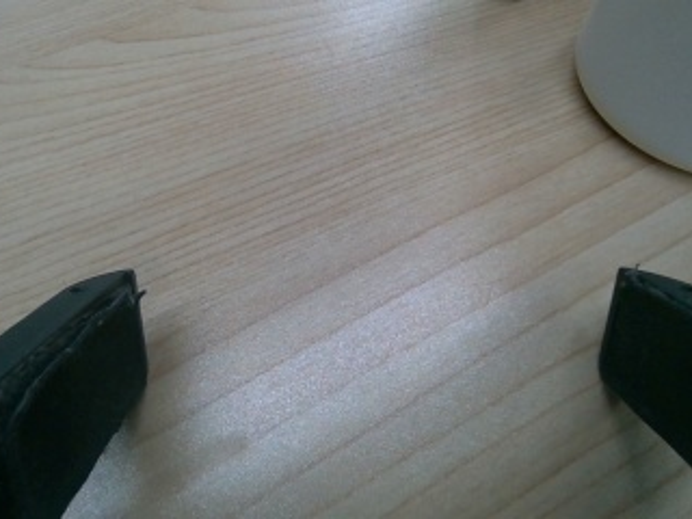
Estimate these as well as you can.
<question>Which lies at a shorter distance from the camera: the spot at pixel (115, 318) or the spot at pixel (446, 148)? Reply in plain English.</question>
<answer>The spot at pixel (115, 318) is nearer the lens.</answer>
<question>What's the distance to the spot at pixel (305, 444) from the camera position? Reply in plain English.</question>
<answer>It's 0.095m away.</answer>
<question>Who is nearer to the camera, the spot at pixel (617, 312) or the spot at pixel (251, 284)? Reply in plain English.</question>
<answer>The spot at pixel (617, 312) sits closer.</answer>
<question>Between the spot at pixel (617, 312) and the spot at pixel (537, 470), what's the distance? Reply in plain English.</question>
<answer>~0.036m</answer>
